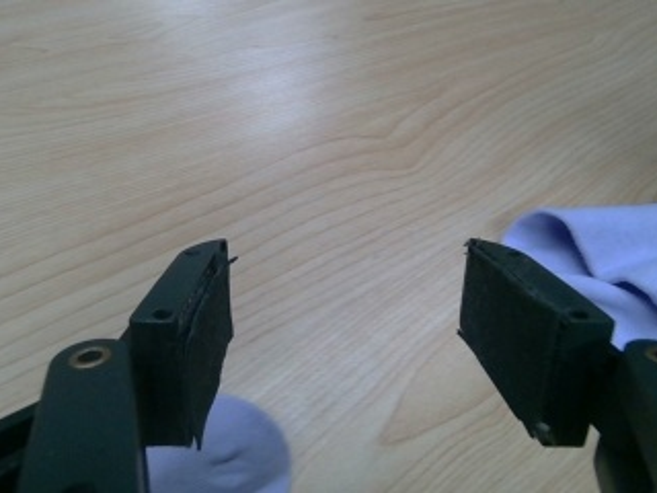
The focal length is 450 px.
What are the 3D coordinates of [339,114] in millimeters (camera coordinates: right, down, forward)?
(6, -76, 257)

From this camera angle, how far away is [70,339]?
0.522 feet

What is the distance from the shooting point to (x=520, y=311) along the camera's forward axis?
3.26 inches

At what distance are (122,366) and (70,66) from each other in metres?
0.256

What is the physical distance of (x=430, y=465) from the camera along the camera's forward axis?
5.99 inches

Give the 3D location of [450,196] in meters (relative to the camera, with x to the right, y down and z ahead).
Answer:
(0.061, -0.025, 0.229)

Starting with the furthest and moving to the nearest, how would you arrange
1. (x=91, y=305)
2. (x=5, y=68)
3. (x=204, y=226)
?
(x=5, y=68)
(x=204, y=226)
(x=91, y=305)

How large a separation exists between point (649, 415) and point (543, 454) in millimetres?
119

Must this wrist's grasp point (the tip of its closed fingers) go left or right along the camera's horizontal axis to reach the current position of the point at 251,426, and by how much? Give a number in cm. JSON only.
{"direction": "left", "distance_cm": 2.8}

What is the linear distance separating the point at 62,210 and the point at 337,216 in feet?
0.410

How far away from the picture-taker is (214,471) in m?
0.135

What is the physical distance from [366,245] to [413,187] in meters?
0.047

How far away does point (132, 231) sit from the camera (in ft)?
0.626

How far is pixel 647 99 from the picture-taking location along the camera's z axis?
1.002ft

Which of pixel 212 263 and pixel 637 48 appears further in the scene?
pixel 637 48

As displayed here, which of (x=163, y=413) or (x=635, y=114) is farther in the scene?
(x=635, y=114)

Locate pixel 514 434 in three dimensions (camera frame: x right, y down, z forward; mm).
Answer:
(66, 67, 163)

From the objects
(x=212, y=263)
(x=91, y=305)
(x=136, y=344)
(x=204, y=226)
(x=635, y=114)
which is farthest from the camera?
(x=635, y=114)

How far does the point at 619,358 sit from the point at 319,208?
0.508ft

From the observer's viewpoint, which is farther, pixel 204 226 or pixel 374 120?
pixel 374 120

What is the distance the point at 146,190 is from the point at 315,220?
81mm

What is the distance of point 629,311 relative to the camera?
0.195 metres

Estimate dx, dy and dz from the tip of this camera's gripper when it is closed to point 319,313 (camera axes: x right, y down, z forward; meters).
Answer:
(-0.006, 0.019, 0.066)

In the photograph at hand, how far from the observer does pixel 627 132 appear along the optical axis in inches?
11.03

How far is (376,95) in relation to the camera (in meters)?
0.272

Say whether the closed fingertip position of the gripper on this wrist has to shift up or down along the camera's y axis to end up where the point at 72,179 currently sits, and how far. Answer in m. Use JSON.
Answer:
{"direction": "up", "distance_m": 0.039}

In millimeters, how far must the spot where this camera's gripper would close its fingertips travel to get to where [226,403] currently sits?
67
